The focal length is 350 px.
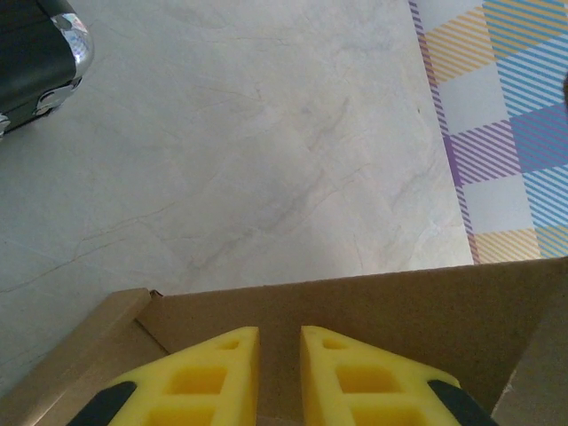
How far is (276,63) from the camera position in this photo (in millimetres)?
286

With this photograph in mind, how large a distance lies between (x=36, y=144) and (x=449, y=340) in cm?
18.2

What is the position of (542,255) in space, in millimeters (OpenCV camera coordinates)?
(413, 64, 540)

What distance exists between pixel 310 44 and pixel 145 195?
0.731ft

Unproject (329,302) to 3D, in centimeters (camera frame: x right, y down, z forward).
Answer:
(1.4, 2.4, 9.3)

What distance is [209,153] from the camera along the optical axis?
0.745 ft

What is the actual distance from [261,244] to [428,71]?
51.2cm

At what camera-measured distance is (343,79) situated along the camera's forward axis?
1.167 ft

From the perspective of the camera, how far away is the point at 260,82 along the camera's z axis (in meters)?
0.270

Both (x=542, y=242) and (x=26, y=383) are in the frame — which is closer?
(x=26, y=383)

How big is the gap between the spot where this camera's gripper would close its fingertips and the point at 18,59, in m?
0.115

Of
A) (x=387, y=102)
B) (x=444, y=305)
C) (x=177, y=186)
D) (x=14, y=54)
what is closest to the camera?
(x=444, y=305)

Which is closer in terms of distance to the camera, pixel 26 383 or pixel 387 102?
pixel 26 383

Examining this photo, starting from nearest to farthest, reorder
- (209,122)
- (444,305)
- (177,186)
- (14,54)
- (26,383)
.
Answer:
(444,305) < (14,54) < (26,383) < (177,186) < (209,122)

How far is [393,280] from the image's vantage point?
0.081 meters

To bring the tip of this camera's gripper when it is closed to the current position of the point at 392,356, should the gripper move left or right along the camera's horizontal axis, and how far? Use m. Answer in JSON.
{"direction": "right", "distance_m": 0.023}

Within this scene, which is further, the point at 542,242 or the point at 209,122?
the point at 542,242

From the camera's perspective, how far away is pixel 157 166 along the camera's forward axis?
201 mm

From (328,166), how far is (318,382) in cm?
26.5

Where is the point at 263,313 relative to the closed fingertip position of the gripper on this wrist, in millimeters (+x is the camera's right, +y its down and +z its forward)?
(-6, -3, 19)

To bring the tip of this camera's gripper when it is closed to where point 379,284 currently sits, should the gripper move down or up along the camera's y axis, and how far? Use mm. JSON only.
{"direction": "up", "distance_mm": 18}

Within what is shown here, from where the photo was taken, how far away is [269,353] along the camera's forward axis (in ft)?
0.353

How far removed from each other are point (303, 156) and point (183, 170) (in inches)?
4.52

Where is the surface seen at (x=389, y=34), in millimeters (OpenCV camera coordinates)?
(143, -234, 450)

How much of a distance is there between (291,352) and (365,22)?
41.8cm

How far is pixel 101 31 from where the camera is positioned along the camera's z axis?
189mm

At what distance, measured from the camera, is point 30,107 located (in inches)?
4.83
